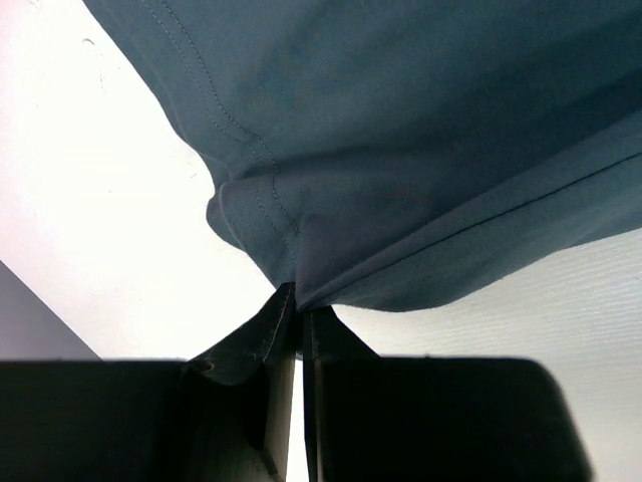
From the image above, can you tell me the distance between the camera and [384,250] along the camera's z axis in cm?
13.7

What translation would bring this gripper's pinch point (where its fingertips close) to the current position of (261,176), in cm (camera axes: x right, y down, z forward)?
(-1.8, -4.7, 1.6)

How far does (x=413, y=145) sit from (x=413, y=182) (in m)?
0.014

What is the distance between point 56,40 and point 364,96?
0.136 m

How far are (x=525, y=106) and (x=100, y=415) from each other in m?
0.140

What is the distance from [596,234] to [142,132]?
188mm

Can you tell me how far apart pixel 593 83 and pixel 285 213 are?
4.42 inches

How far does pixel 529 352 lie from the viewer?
0.590 ft

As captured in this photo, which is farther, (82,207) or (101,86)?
(82,207)

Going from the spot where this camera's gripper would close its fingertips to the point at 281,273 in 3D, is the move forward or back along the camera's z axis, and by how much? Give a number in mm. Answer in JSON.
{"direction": "forward", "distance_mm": 30}

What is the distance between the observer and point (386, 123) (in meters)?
0.140

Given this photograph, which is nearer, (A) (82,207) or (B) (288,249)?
(B) (288,249)

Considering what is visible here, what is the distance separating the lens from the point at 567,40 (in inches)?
4.43

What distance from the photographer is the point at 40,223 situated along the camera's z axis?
0.240 metres

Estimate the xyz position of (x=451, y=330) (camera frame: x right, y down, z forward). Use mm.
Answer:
(64, 40, 187)

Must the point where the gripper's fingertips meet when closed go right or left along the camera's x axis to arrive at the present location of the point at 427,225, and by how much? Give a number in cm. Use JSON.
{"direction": "right", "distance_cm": 4.4}

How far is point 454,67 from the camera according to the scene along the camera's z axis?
4.87 inches

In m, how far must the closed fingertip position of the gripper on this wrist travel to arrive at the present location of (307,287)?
0.016

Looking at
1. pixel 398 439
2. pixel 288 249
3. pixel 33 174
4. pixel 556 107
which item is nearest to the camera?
pixel 398 439

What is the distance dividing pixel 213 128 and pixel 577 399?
0.685ft

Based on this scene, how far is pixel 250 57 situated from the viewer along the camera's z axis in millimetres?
141

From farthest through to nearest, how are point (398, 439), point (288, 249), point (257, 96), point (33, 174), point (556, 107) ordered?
point (33, 174) > point (288, 249) > point (257, 96) > point (556, 107) > point (398, 439)

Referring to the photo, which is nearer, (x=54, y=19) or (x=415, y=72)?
(x=415, y=72)

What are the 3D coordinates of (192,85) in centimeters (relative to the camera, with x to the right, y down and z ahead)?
(-5.0, -6.4, 15.4)

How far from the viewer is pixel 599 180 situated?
0.382 feet

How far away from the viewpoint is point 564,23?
11.1 centimetres

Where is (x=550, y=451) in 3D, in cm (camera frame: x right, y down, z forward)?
(1.8, 1.6, 3.0)
